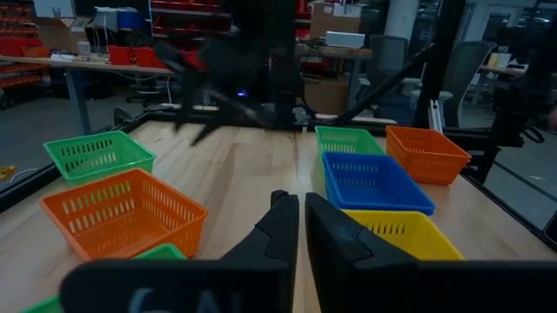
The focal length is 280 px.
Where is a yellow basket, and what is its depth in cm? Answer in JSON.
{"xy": [405, 229], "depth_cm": 31.7}
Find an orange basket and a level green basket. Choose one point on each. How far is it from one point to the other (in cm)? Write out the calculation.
Orange basket: at (123, 214), depth: about 37.1 cm
Level green basket: at (165, 252), depth: about 25.2 cm
Difference across the image: about 10.6 cm
Depth difference = 37.1 - 25.2 = 11.9 cm
Straight-line distance = sqrt(difference across the image^2 + depth difference^2) = sqrt(10.6^2 + 11.9^2) = 15.9 cm
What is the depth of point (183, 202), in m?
0.331
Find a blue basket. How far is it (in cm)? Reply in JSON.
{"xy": [368, 183], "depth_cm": 48.0}
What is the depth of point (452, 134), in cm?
70.8
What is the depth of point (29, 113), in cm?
351.5
